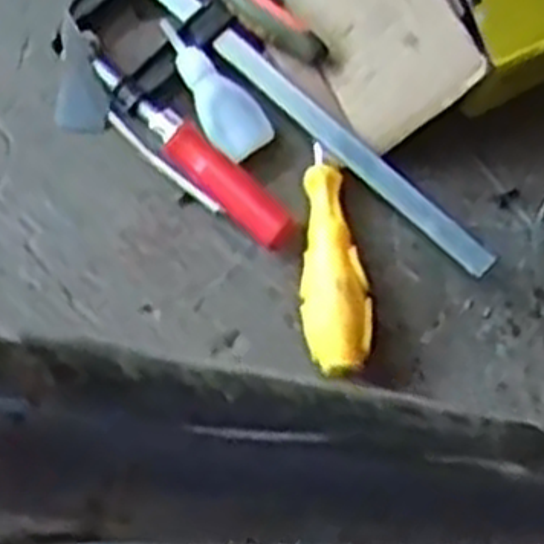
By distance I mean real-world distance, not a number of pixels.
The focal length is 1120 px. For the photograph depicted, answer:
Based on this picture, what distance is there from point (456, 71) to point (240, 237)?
0.132 m

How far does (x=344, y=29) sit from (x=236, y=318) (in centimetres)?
15.5

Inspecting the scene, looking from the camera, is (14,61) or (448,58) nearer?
(448,58)

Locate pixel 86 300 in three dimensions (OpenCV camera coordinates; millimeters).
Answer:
(-94, 14, 563)

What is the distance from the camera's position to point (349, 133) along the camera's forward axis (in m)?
0.567

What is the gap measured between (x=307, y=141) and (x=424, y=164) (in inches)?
2.37

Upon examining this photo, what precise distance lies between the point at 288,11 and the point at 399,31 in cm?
6.0

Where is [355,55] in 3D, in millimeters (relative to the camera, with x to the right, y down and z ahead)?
(42, -108, 567)

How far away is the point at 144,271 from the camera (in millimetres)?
567

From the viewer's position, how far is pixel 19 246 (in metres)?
0.568

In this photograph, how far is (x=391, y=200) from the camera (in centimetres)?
56.5

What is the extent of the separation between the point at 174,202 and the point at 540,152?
19.1 centimetres

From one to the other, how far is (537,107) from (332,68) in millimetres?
108

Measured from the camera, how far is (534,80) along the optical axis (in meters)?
0.574

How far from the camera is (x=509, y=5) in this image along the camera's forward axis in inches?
22.44

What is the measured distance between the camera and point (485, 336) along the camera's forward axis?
567 mm

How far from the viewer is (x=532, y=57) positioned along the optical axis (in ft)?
1.840

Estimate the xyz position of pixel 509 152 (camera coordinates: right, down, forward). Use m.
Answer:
(0.121, -0.061, 0.574)

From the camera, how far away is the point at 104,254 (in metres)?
0.567
